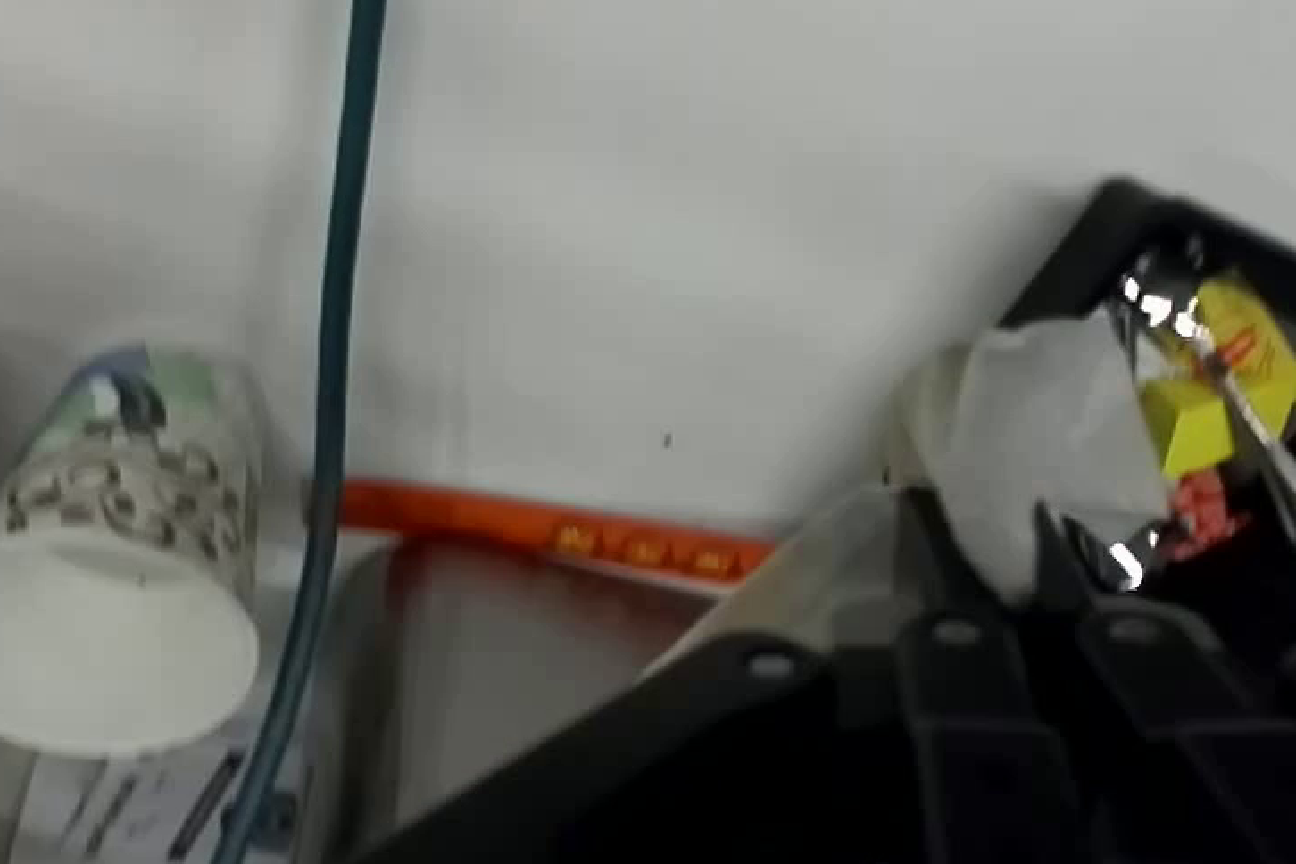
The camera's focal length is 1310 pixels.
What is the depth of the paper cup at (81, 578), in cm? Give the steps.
Real size ≈ 11.4 cm
Edge pixels: (80, 754), (83, 368)
Size in pixels = √((83 - 80)² + (754 - 368)²) = 386 px
Distance from the camera = focal length × real size / size in pixels = 1310 × 11.4 / 386 = 38.7 cm
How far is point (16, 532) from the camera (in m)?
0.33
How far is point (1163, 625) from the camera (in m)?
0.13
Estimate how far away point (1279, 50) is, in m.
0.41
